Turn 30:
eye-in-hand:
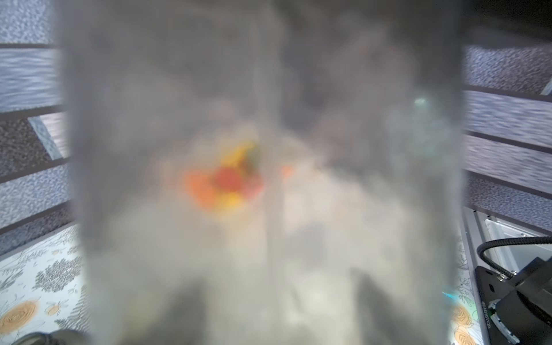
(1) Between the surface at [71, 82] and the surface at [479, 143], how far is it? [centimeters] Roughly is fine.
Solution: 85
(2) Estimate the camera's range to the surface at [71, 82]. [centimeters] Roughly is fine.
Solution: 32
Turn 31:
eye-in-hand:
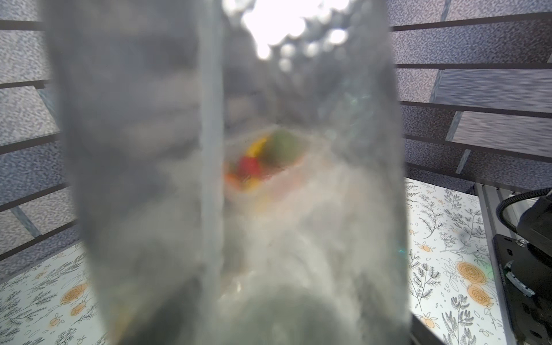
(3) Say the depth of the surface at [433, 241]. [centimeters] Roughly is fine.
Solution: 39
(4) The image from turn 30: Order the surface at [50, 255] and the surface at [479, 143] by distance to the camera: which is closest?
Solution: surface at [50, 255]
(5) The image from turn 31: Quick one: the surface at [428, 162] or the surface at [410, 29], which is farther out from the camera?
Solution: surface at [428, 162]
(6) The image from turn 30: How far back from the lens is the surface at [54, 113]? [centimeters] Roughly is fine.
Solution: 37
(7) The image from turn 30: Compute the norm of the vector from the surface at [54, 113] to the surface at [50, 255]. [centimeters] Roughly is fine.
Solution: 25
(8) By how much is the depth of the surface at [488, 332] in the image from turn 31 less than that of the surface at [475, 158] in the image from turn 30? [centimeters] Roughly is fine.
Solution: 22
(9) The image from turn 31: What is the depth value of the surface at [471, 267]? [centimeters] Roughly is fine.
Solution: 34
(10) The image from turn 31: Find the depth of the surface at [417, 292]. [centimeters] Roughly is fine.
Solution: 31
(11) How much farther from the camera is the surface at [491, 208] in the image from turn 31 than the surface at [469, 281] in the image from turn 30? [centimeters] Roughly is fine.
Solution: 10
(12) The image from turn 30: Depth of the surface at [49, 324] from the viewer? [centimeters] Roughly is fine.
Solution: 27
